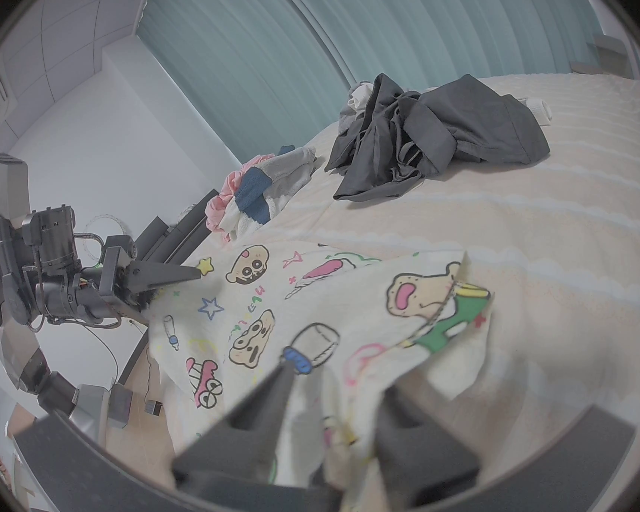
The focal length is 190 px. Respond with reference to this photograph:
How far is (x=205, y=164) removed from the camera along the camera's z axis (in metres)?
1.83

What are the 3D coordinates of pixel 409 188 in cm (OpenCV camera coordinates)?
(11.7, -8.9, 23.4)

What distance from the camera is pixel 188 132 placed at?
162.5 centimetres

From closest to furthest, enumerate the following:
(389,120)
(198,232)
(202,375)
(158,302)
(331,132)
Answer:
(202,375)
(158,302)
(389,120)
(331,132)
(198,232)

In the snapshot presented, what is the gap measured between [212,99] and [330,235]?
224.9 cm

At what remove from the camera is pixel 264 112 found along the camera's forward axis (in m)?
1.43

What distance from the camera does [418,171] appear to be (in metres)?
0.23

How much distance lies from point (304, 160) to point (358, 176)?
305mm

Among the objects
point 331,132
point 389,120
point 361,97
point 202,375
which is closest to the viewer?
point 202,375

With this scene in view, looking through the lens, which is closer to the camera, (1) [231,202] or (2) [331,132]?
(1) [231,202]

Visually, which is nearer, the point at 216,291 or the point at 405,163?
the point at 216,291

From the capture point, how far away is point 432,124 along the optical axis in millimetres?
186

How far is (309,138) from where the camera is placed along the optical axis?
1493 mm

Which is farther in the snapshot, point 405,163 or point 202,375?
point 405,163

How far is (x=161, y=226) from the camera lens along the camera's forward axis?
1.60 meters

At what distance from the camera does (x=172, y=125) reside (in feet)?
4.93

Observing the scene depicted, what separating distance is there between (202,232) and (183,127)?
3.914 ft

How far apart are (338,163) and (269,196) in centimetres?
16.9

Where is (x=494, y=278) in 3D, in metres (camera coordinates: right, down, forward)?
(0.125, 0.015, 0.109)

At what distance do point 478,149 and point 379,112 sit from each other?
0.490ft

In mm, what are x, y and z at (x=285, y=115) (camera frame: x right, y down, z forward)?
(-287, -1170, 1395)

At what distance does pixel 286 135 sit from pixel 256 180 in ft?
4.87

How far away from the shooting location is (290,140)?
1.59m
